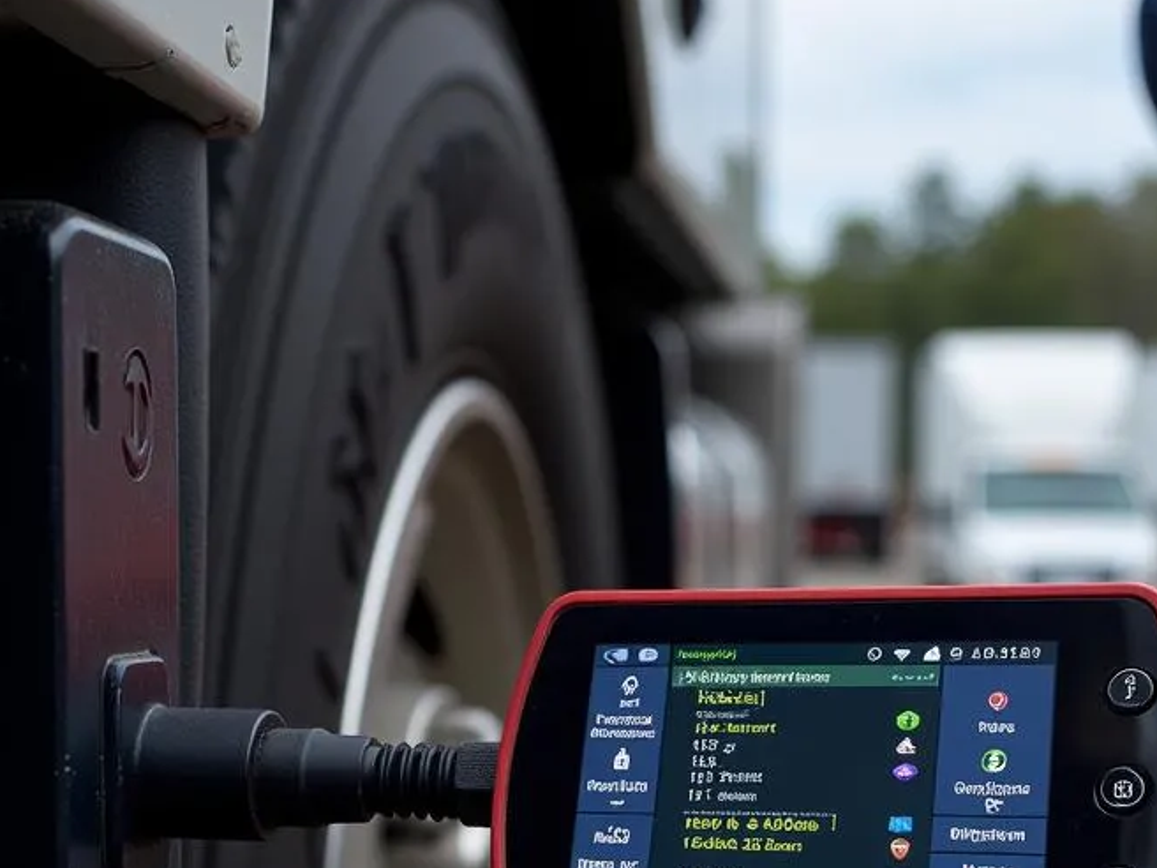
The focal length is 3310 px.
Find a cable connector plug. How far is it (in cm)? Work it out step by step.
Position in the image: (263, 771)
Opposite edges: (104, 759), (491, 789)
Span in pixels = sqrt((491 - 104)**2 + (789 - 759)**2) = 388 px
Physical span ~ 11.1 cm
Depth = focal length * physical span / span in pixels = 3310 * 11.1 / 388 = 94.7 cm
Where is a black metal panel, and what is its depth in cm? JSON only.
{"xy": [20, 817], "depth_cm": 88.8}
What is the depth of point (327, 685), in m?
1.178
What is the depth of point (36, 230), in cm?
87.9
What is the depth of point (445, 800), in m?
1.022
